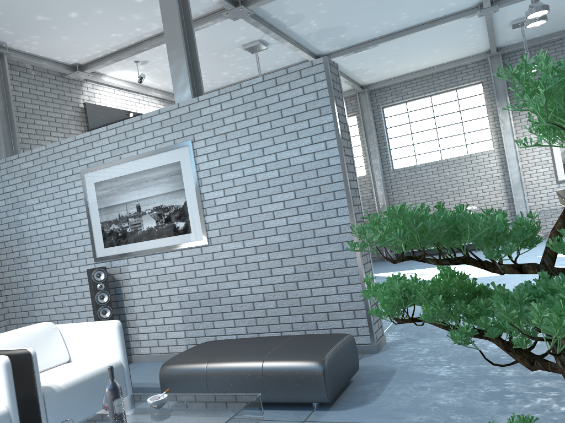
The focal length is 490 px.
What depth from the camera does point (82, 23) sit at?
5.99 meters

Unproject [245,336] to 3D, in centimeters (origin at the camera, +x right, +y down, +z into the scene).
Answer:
(-35, 116, 454)

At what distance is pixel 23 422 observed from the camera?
10.2ft

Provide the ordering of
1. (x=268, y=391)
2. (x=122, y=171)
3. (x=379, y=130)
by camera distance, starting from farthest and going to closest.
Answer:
1. (x=379, y=130)
2. (x=122, y=171)
3. (x=268, y=391)

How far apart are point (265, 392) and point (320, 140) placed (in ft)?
6.84

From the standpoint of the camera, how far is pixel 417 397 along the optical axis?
2.96 metres

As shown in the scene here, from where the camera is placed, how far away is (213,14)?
6.26 meters

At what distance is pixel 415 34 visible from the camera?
8.33m

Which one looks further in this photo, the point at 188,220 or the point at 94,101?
the point at 94,101

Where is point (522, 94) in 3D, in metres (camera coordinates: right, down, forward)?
(0.35, -0.17, 0.71)

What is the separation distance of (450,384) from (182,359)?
1810 mm

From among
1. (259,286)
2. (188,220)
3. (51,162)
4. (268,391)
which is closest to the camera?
(268,391)

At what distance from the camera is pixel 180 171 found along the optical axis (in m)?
4.75

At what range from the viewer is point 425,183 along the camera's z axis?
1087 centimetres

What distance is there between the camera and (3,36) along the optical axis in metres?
5.96

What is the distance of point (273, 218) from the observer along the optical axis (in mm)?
4362

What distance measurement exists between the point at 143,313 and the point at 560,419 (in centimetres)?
386

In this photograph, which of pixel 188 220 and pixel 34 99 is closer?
pixel 188 220

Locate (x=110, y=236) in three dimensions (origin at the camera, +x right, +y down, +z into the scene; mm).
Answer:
(-1824, 266, 5178)

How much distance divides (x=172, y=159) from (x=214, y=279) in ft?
4.06

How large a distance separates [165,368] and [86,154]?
2.83m

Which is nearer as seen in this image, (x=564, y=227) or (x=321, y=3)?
(x=564, y=227)

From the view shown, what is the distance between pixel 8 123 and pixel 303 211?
167 inches
